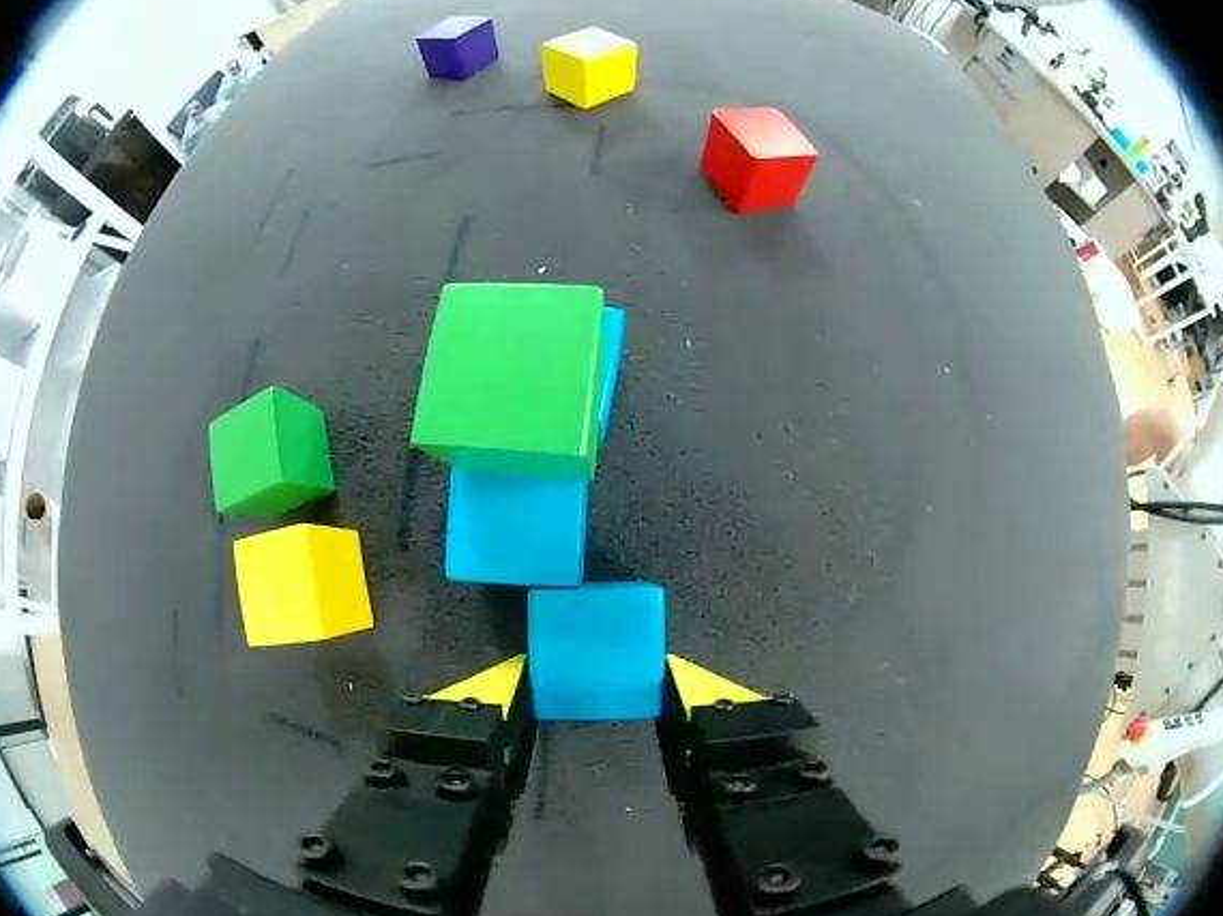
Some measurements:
Tapping the blue cube at 597,648 on its left side as the camera sees it: will that move the blue cube at 597,648 away from the yellow cube at 299,584?
yes

Scanning this photo from top to bottom, which do you reach first, the blue cube at 597,648 or the loose green cube at 271,451?
the loose green cube

From the camera's view, to catch the blue cube at 597,648 before it topples sideways into the loose green cube at 271,451, put the support on its left or right side?
left

